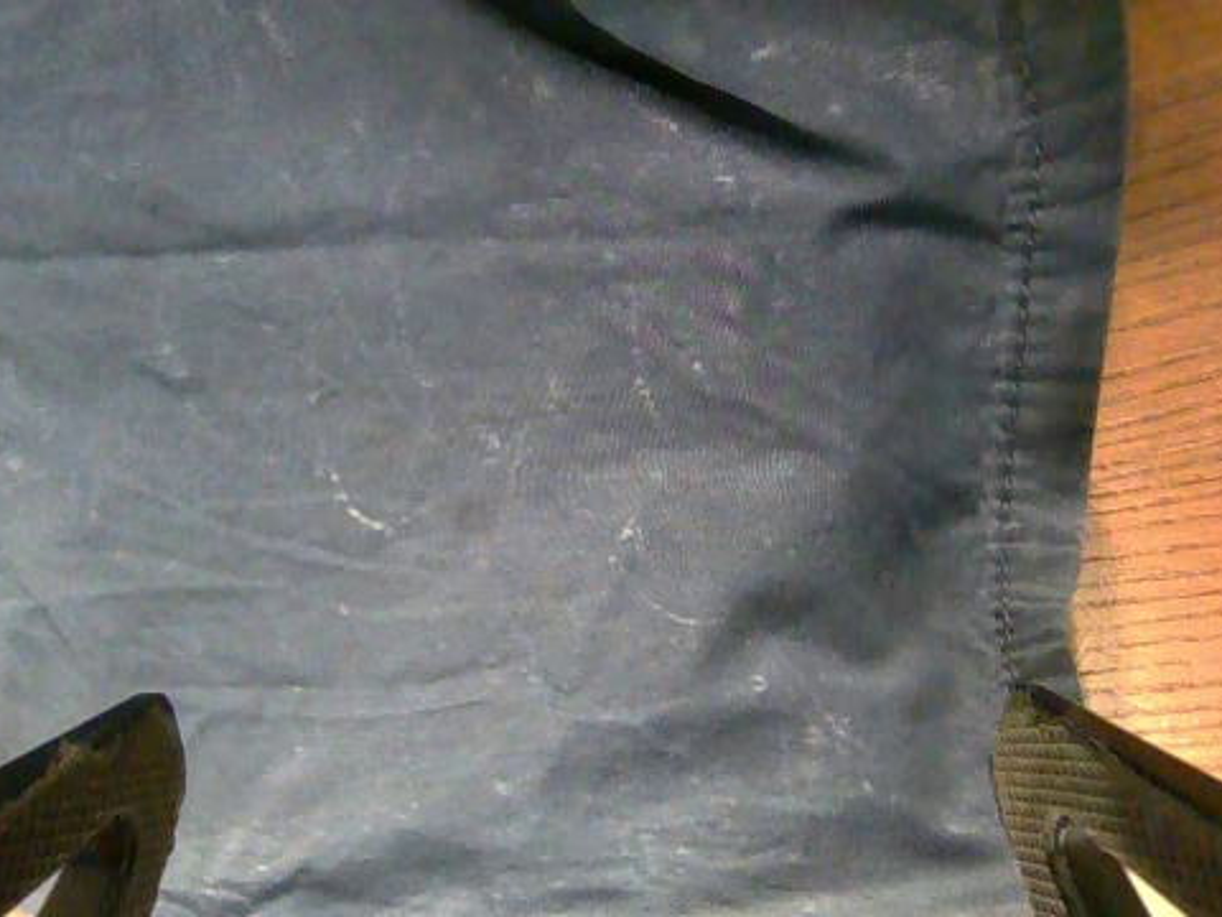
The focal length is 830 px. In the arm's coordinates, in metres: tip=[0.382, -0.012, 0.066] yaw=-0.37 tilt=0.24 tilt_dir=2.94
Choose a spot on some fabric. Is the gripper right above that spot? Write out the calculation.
Fabric: at (439, 370)
Where the gripper would land: (678, 457)
Offset right in the picture ≈ -0.050 m
Offset up in the picture ≈ 0.013 m
Picture right, in the arm's axes = (cos(yaw), sin(yaw)) = (cos(-0.37), sin(-0.37)) = (0.932, -0.362)
Picture up, in the arm's axes = (-sin(yaw), cos(yaw)) = (0.362, 0.932)
Move = offset right × picture right + offset up × picture up = -0.050 × (0.932, -0.362) + 0.013 × (0.362, 0.932) = (-0.042, 0.030) m
New position = tip + move = (0.382, -0.012) + (-0.042, 0.030) = (0.340, 0.018) m
Length of the move = √((-0.042)² + 0.030²) = 0.052 m
Lined up (within 0.02 m)? 0.052 ≥ 0.02, so no
